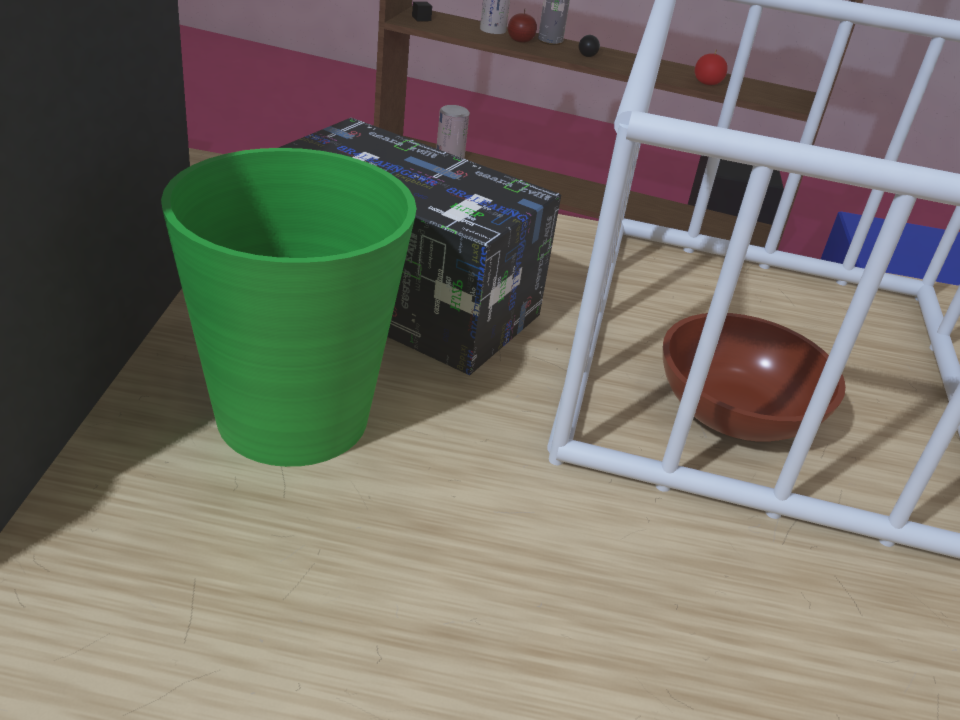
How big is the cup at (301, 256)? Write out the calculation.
Actual size ≈ 12.4 cm
Edges: (274, 148), (349, 448)
Apparent size = √((349 − 274)² + (448 − 148)²) = 309 px
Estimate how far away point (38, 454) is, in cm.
34.5
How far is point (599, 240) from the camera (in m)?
0.328
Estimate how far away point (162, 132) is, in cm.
41.0
